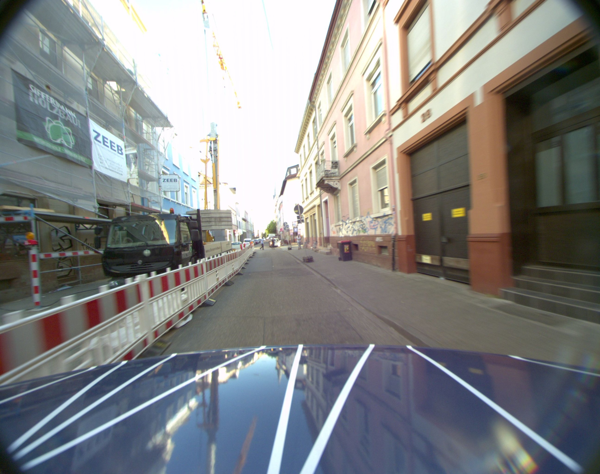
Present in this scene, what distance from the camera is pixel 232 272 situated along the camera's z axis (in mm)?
8220

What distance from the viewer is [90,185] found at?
9.41m

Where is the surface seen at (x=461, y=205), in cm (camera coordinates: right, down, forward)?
(369, -77, 484)

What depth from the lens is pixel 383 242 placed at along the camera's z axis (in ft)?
25.3

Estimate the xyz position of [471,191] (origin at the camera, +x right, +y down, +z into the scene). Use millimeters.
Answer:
(3727, -1052, 4616)

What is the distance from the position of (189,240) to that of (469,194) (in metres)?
7.41

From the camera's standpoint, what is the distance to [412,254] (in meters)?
6.47

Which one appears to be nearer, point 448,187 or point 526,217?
point 526,217

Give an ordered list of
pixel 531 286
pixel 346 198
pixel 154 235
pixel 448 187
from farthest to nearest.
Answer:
pixel 346 198
pixel 154 235
pixel 448 187
pixel 531 286

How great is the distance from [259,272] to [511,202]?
9.30 meters

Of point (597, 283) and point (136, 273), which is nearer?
point (597, 283)

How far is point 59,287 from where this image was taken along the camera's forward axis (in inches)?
310

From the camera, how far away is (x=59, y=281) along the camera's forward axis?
312 inches

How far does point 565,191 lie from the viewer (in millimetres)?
3438

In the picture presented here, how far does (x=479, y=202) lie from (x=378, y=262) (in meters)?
4.26

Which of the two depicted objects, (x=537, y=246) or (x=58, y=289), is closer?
(x=537, y=246)

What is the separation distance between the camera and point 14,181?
5.69 metres

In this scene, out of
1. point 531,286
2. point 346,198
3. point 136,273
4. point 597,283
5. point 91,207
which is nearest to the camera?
point 597,283

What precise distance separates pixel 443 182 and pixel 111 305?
680cm

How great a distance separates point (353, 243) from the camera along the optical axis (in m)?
10.5

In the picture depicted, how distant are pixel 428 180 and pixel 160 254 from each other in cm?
785

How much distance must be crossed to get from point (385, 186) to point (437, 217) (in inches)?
103

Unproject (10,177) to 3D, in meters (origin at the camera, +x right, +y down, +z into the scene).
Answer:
(-7.71, -1.63, 5.59)
